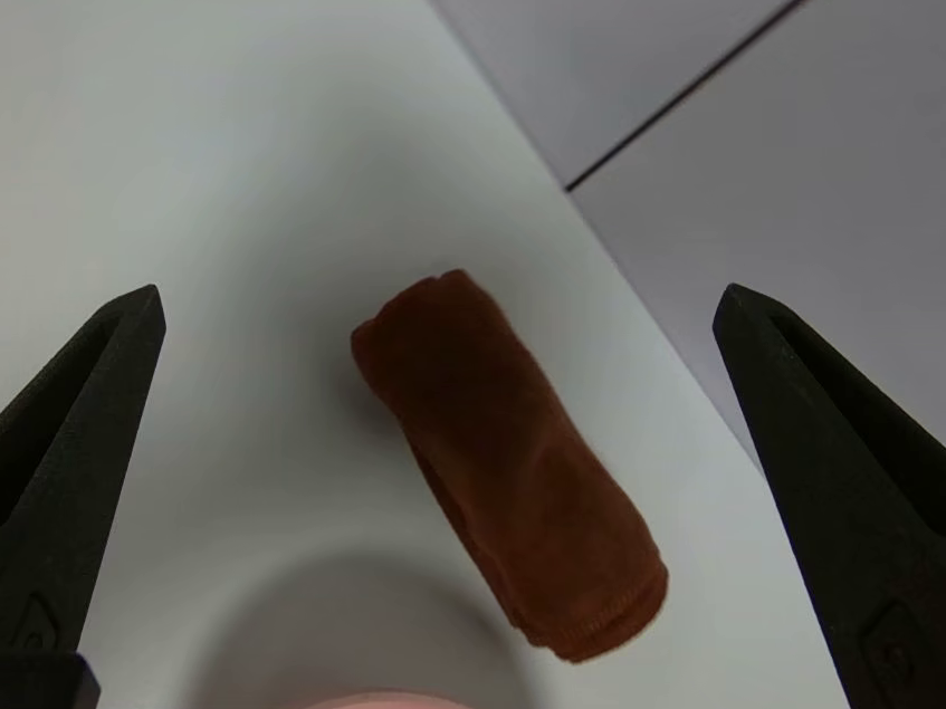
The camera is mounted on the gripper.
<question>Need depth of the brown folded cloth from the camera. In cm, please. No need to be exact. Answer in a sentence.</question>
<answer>The range from the camera to the brown folded cloth is 27 centimeters.</answer>
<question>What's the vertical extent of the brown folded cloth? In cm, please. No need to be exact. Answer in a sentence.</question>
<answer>The brown folded cloth stands 6 centimeters high.</answer>
